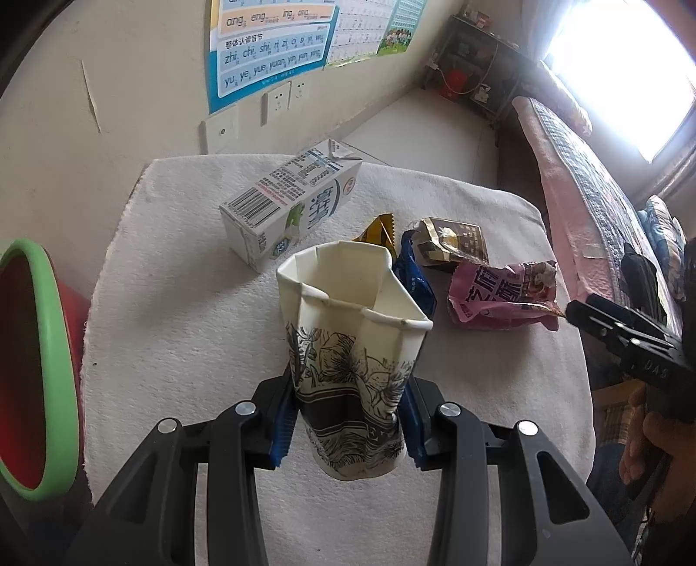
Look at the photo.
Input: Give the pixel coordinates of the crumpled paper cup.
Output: (352,348)
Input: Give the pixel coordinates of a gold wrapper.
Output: (378,230)
